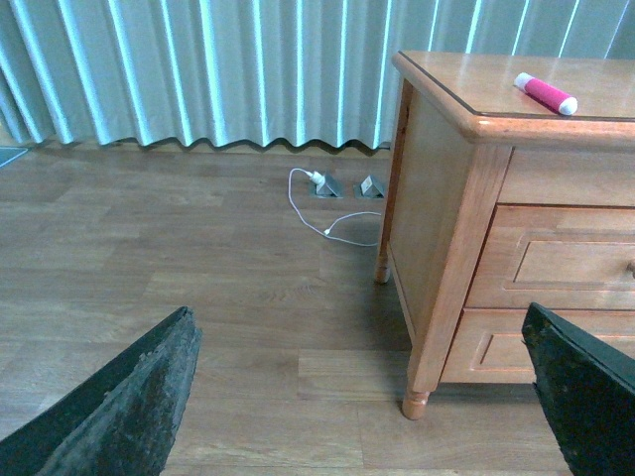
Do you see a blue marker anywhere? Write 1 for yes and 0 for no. 0
